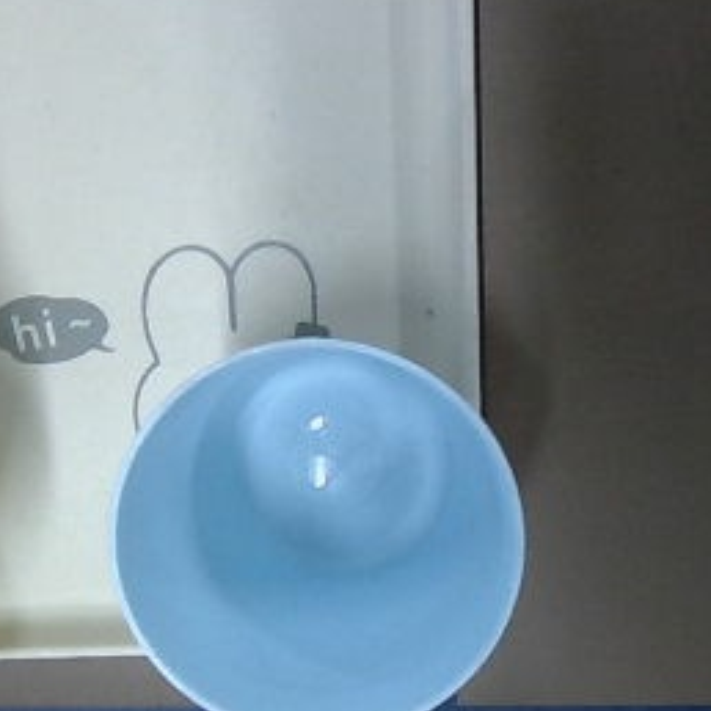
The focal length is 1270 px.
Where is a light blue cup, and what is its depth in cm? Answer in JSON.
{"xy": [323, 544], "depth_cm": 29.0}
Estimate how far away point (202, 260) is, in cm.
29.3
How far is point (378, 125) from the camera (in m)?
0.287
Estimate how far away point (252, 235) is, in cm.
29.2
